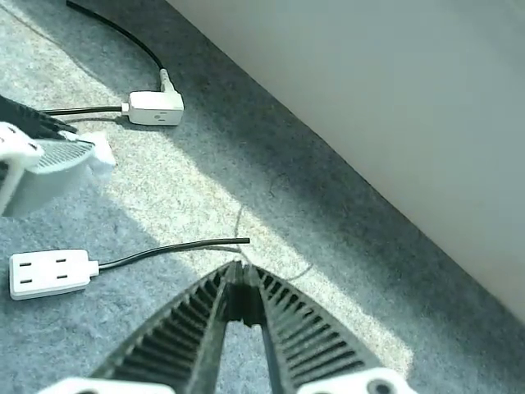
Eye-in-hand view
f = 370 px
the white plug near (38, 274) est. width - 1.2 inches
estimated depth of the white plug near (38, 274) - 10.0 inches
